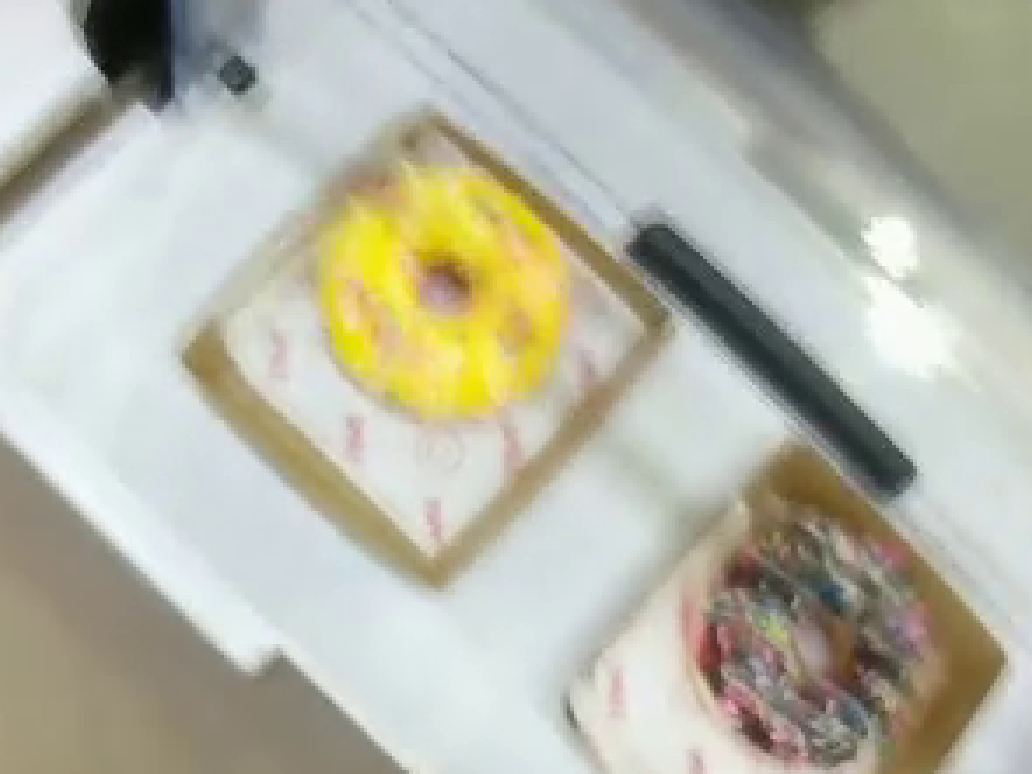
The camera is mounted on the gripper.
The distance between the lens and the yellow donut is 468 mm.
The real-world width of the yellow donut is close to 93 mm.
